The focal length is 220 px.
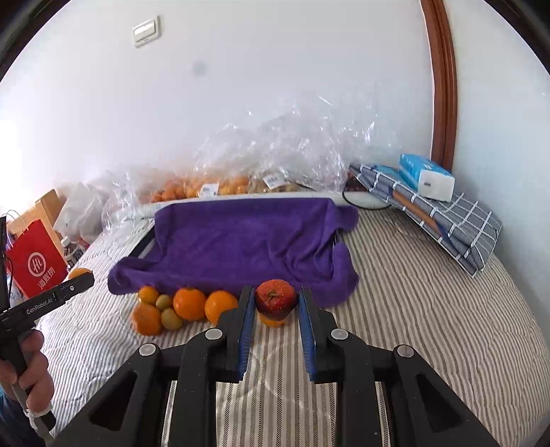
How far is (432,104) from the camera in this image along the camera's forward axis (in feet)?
1.447

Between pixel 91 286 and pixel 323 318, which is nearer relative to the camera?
pixel 323 318

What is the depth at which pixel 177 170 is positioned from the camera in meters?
0.575

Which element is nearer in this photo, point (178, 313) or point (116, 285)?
point (178, 313)

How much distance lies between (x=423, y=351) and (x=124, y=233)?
1.973 feet

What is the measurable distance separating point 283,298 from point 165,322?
19.0 centimetres

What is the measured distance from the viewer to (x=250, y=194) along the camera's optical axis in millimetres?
446

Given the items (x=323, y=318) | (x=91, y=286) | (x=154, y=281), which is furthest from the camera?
(x=154, y=281)

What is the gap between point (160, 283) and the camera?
0.845 ft

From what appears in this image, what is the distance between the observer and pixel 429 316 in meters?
0.200

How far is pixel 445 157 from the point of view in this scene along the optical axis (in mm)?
478

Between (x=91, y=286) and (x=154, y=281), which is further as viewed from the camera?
(x=154, y=281)

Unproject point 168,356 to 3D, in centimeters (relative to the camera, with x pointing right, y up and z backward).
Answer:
(-4.0, -4.8, -6.3)

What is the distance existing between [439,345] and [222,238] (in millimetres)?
358

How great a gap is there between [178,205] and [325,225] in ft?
0.988

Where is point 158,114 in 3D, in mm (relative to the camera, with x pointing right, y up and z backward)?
(-319, 307, -491)

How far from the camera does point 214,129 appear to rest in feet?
1.699

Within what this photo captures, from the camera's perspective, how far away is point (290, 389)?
0.161 metres

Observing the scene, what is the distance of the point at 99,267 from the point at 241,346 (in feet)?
1.461

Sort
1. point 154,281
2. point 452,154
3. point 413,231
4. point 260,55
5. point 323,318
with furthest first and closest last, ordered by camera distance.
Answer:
point 452,154, point 260,55, point 413,231, point 154,281, point 323,318

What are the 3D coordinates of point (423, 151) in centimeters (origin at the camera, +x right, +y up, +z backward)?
(44.0, 22.1, -52.0)

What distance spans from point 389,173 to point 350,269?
0.811ft

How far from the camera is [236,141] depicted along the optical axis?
51.5cm
